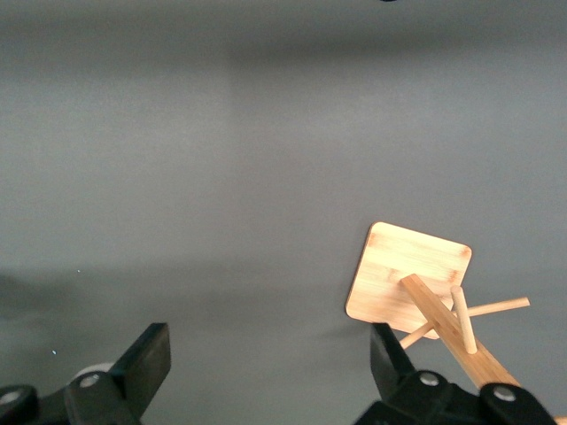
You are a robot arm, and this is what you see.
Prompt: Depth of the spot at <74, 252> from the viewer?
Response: 22.1 in.

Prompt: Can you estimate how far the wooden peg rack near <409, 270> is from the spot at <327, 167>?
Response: 8.1 in.

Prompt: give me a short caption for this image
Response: Wooden peg stand on a grey surface, near black gripper fingers

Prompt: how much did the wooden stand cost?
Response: Can't tell its price from the photo.

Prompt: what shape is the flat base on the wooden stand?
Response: Square-ish with rounded corners

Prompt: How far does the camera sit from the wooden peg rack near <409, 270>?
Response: 21.0 in.

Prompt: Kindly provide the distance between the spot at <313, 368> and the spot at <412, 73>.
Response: 19.4 in.

